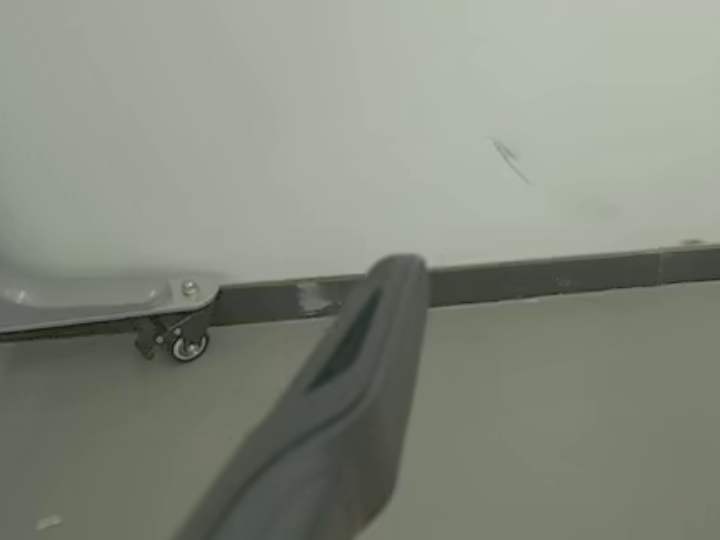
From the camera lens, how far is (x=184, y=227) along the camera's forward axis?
87.7cm

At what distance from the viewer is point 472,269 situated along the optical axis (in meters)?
0.876

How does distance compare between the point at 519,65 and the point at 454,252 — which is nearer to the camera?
the point at 519,65

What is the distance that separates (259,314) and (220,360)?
63mm

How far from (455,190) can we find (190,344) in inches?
11.92

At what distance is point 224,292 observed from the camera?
912 millimetres

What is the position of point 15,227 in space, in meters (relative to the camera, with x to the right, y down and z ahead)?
(-0.316, -0.043, 0.889)

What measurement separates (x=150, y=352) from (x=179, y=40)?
0.301 m

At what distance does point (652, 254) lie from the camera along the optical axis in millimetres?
845

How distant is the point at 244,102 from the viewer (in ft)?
2.576

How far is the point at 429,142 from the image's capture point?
0.792 m

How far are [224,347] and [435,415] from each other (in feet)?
0.795

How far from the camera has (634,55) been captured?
711 mm

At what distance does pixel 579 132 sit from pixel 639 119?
0.060 m

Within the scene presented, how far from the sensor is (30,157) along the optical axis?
841mm

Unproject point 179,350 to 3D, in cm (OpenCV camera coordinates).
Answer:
(-16.8, 7.7, 88.3)

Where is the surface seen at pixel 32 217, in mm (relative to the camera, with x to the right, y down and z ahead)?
(-300, -52, 882)

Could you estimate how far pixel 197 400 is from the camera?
2.804ft

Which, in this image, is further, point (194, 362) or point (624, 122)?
point (194, 362)

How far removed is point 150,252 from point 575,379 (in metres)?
0.440
